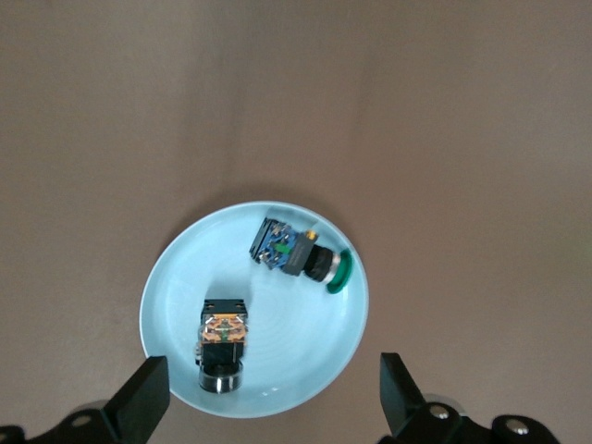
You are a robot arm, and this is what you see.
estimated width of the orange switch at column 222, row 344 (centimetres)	3
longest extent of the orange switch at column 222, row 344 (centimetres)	7
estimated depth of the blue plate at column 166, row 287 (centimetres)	28
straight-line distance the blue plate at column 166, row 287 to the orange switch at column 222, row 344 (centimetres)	6
